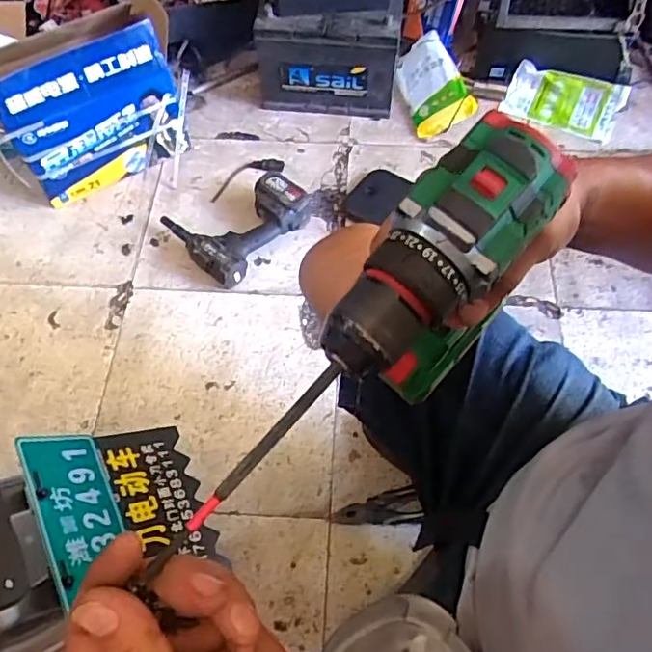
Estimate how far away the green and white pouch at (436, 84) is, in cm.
129.6
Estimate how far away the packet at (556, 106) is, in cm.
130.0
